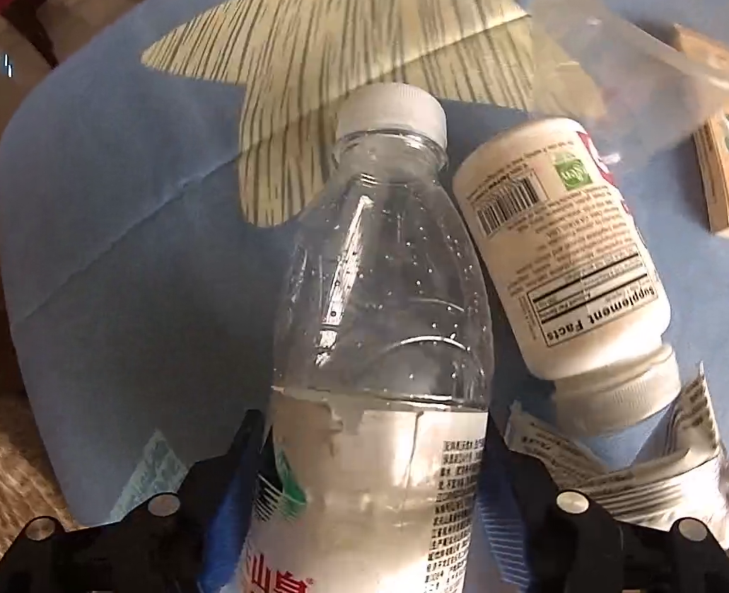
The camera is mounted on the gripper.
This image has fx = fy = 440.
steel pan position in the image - can't see any steel pan
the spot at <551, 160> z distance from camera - 10.4 cm
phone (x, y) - not in the image
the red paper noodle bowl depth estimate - no red paper noodle bowl in view
